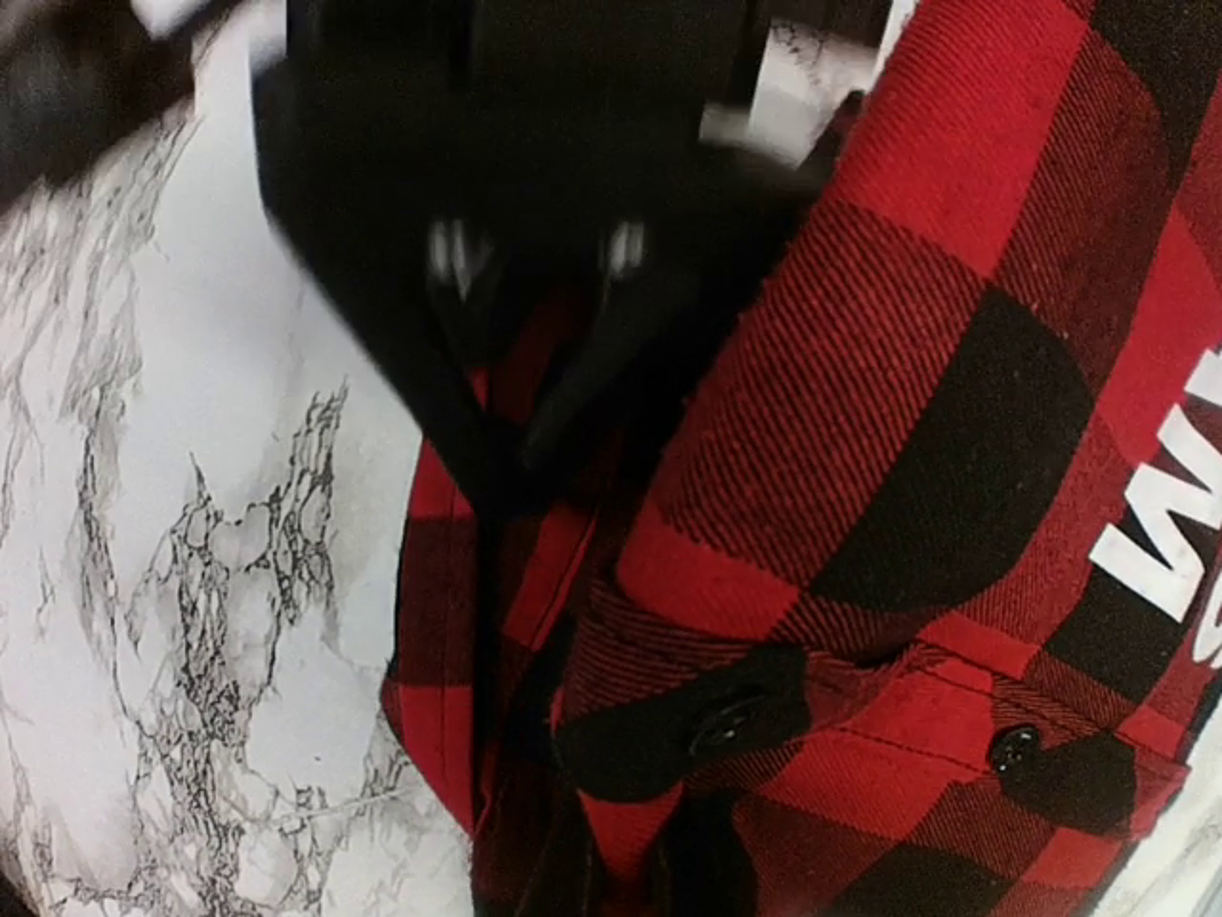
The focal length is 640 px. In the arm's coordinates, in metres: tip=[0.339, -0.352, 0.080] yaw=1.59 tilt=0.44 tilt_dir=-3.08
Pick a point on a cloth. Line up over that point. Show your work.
Cloth: at (871, 650)
Where the gripper would land: (629, 806)
Gap right in the picture ≈ 0.033 m
Gap up in the picture ≈ 0.029 m
Picture right, in the arm's axes = (cos(yaw), sin(yaw)) = (cos(1.59), sin(1.59)) = (-0.019, 1.000)
Picture up, in the arm's axes = (-sin(yaw), cos(yaw)) = (-1.000, -0.019)
Move = gap right * picture right + gap up * picture up = 0.033 * (-0.019, 1.000) + 0.029 * (-1.000, -0.019) = (-0.030, 0.032) m
Goal = tip + move = (0.339, -0.352) + (-0.030, 0.032) = (0.309, -0.320) m
Distance to move = sqrt((-0.030)^2 + 0.032^2) = 0.044 m
Lined up before moving (within 0.02 m)? 0.044 >= 0.02, so no
